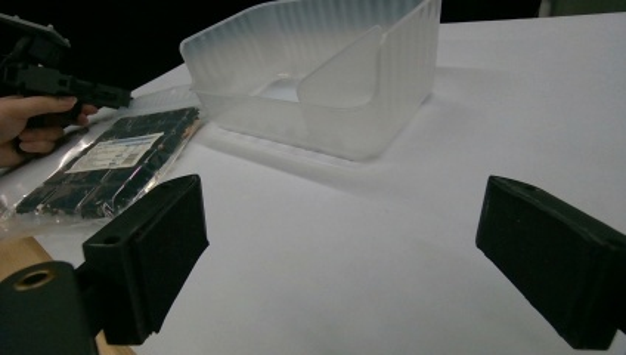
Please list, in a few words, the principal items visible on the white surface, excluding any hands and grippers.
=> Translucent plastic bin, clear bag of dark items, tan object
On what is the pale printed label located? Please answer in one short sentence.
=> The label is on the clear plastic bag containing dark items.
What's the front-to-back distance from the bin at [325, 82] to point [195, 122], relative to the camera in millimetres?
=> 104 millimeters
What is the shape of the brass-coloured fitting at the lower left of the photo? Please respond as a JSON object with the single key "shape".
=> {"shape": "ring"}
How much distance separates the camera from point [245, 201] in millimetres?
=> 251 millimeters
